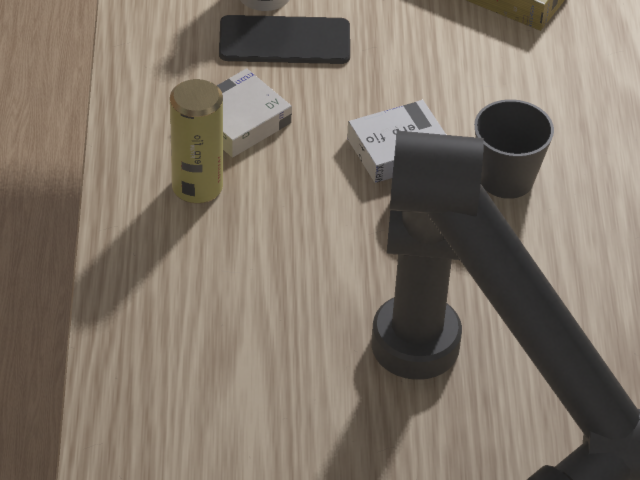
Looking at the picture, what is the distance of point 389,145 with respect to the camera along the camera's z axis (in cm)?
222.1

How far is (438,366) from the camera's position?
2036 millimetres

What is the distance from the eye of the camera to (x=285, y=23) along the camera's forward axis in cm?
237.0

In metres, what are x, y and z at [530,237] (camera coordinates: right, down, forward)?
(0.216, -0.003, 2.178)

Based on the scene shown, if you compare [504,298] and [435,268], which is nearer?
[504,298]

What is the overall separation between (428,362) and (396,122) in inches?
12.84

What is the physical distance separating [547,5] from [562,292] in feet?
1.30

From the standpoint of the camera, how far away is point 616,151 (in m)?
2.27

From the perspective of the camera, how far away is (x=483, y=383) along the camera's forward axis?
80.64 inches

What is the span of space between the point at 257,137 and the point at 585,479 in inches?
24.13

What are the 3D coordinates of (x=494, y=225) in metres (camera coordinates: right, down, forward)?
(0.143, -0.012, 1.745)

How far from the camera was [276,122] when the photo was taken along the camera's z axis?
225.5cm

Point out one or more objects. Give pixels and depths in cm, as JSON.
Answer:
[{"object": "phone", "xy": [284, 39], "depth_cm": 235.2}, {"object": "box", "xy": [250, 112], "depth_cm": 224.7}]

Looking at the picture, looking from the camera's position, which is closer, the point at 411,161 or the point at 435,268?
the point at 411,161

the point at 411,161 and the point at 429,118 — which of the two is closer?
the point at 411,161

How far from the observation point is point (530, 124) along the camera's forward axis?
221.0cm

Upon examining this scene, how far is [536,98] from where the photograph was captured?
7.595 ft

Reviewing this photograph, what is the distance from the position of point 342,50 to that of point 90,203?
0.35 meters
